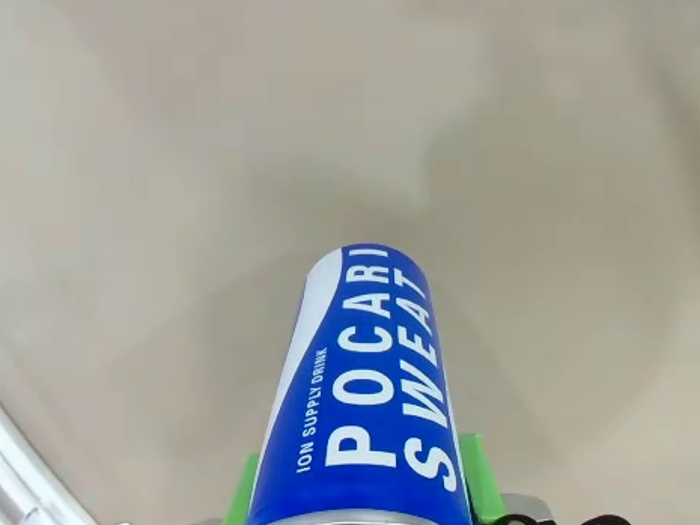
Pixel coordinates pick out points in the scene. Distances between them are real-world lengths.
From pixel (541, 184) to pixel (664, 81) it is 7.2cm.
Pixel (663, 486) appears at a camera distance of 25.5cm.
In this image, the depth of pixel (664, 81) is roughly 19.6cm.
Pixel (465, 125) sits 22.0cm from the camera.
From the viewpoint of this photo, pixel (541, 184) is 22.1cm away.
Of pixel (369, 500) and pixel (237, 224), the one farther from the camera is pixel (237, 224).
